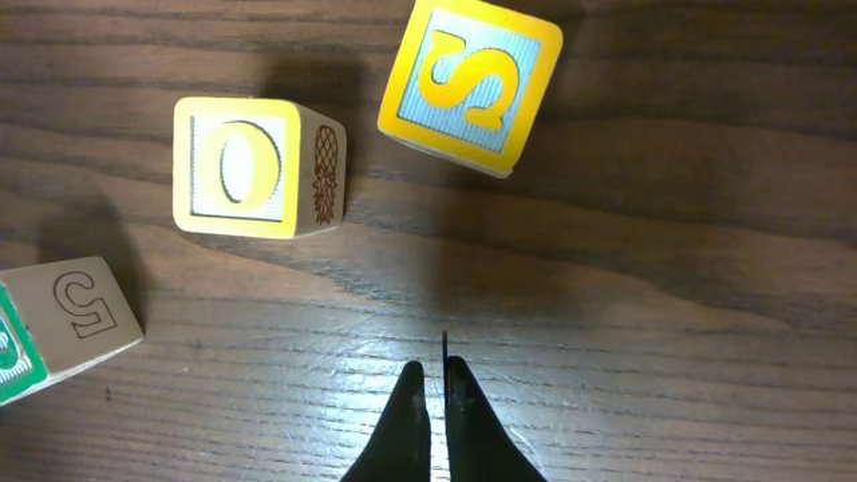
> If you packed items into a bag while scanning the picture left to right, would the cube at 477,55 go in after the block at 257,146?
Yes.
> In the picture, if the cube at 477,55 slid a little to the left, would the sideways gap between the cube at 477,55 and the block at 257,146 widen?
No.
